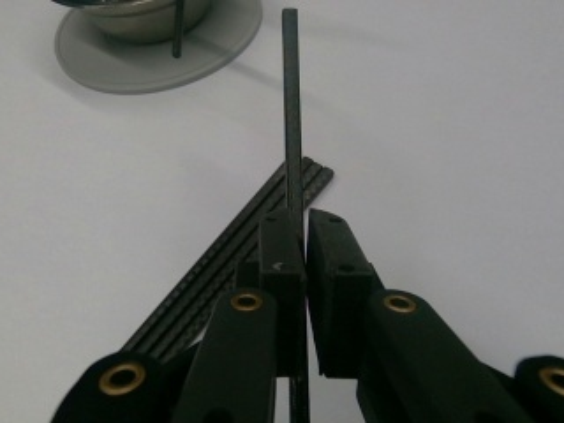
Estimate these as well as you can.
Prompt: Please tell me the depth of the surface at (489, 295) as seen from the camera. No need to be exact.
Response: I'd say 17 cm.

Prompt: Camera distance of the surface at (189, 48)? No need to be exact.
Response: Somewhere near 26 cm.

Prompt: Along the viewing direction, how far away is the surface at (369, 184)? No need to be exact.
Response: 20 cm, roughly.

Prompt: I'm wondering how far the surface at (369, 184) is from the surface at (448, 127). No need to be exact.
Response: Around 6 cm.

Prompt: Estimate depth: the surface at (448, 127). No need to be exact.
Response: Close to 22 cm.

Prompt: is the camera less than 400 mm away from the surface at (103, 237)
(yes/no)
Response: yes

